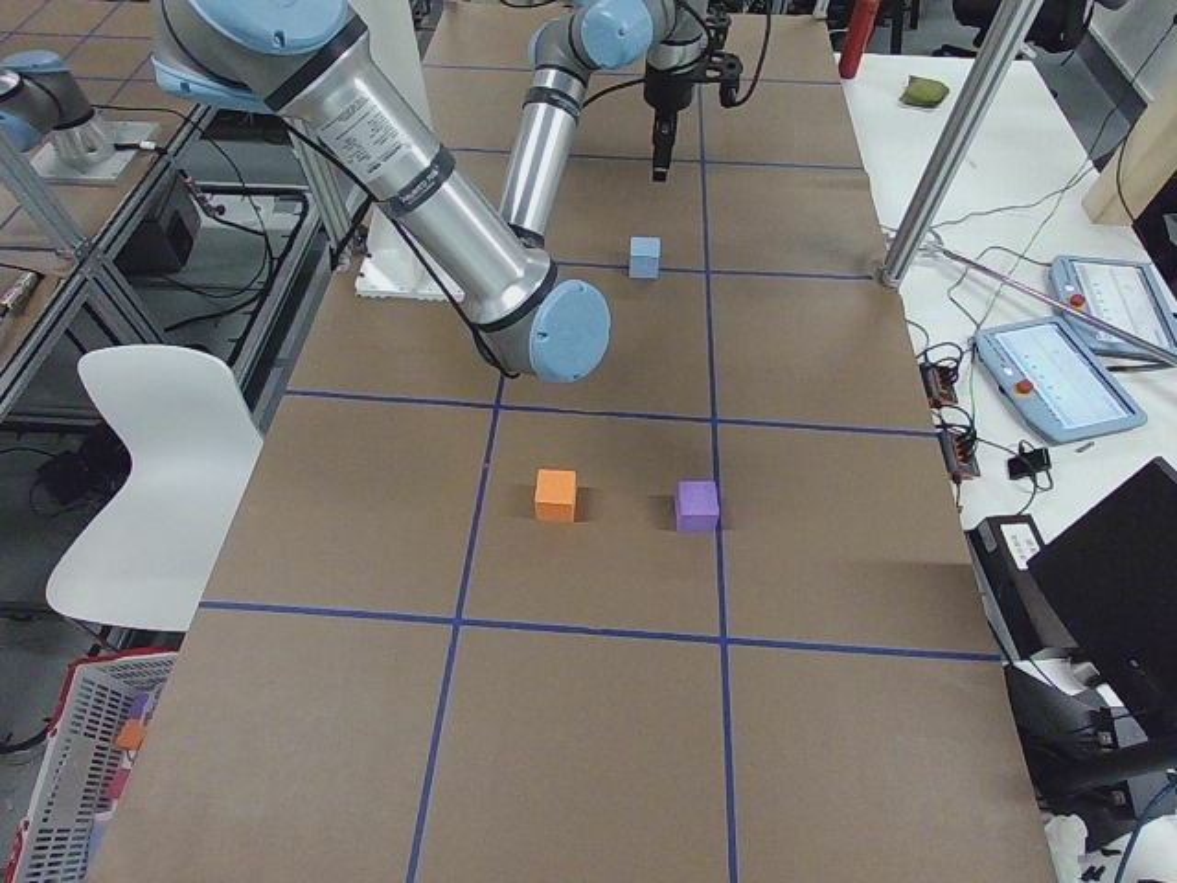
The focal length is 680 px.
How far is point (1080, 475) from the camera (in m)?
1.283
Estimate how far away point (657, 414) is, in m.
1.240
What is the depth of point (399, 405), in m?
1.252
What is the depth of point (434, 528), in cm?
110.9
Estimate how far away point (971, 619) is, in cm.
102.3
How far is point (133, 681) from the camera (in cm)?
170.4
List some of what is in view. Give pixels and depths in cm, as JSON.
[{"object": "aluminium frame post", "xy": [1008, 28], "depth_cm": 101.3}, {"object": "green bean bag", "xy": [925, 92], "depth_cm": 201.5}, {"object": "orange circuit board", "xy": [959, 447], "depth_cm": 127.6}, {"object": "white plastic basket", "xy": [103, 705], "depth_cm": 166.0}, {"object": "red cylinder", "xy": [859, 28], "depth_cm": 201.4}, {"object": "black monitor", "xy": [1111, 578], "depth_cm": 86.5}]
